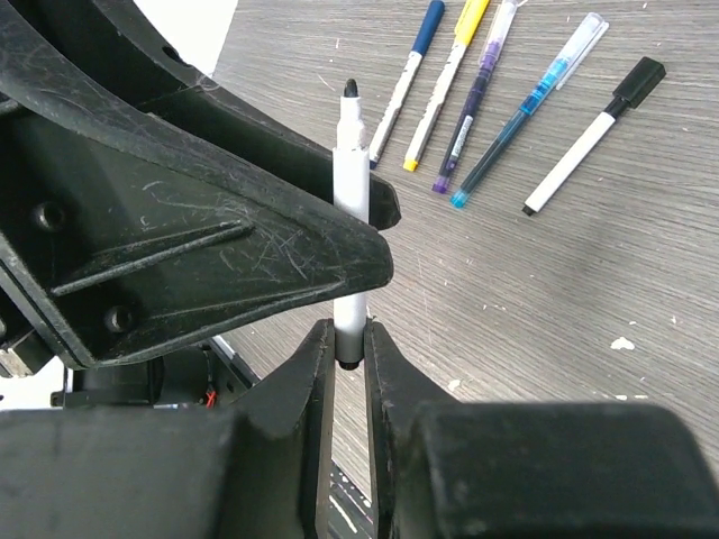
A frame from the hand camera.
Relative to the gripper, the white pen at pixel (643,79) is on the right.
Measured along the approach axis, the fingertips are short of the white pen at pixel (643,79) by 15.4cm.
